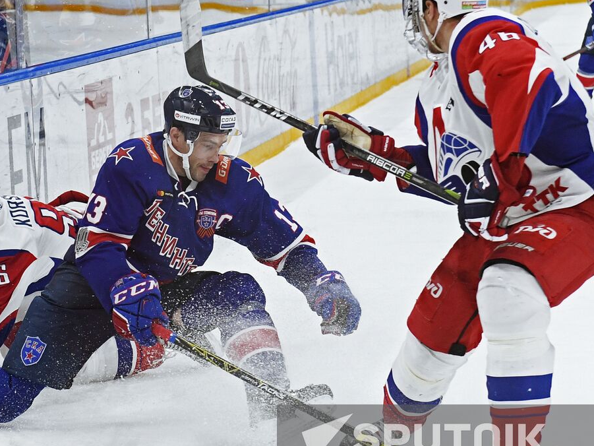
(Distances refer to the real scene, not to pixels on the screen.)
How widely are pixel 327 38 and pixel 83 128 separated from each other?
6660mm

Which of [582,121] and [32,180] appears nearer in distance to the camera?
[582,121]

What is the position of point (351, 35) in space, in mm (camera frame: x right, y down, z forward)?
(408, -1415, 16552)

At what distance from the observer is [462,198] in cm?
422

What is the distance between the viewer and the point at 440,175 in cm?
488

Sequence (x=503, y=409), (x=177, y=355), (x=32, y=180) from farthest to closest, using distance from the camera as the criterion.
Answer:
(x=32, y=180)
(x=177, y=355)
(x=503, y=409)

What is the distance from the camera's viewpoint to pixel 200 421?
5.66 m

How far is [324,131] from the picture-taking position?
5274 millimetres

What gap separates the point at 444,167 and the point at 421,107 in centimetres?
17

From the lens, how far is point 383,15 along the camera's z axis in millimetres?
18515

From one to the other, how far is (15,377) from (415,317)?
132 cm

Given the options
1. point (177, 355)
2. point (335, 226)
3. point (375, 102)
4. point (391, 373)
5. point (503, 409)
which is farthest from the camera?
point (375, 102)

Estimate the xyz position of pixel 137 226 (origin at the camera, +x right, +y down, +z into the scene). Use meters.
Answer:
(-0.41, 0.01, 5.60)

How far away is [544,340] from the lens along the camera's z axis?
162 inches

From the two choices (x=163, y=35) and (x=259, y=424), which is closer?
(x=259, y=424)

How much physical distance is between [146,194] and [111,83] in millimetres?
3923

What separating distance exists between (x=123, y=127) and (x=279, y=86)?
3.87 m

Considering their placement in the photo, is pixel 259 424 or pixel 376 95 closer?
pixel 259 424

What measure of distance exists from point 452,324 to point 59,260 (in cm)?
199

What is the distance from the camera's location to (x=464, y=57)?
4237mm

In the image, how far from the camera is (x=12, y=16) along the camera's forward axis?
8.36 meters

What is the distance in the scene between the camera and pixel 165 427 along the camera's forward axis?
18.4 ft

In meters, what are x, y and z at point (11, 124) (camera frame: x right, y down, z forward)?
(-1.01, -0.35, 7.73)
